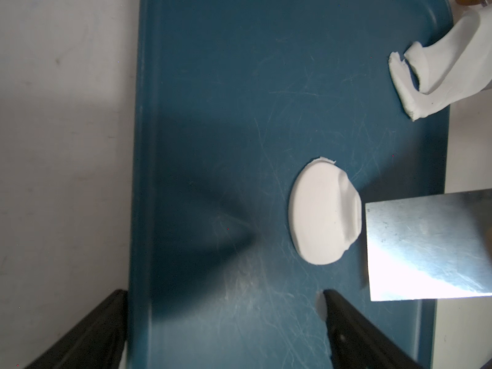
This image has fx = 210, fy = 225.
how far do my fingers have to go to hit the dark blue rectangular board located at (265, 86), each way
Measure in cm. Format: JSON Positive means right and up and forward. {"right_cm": 2.2, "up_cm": 7.9, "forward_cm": 6.7}
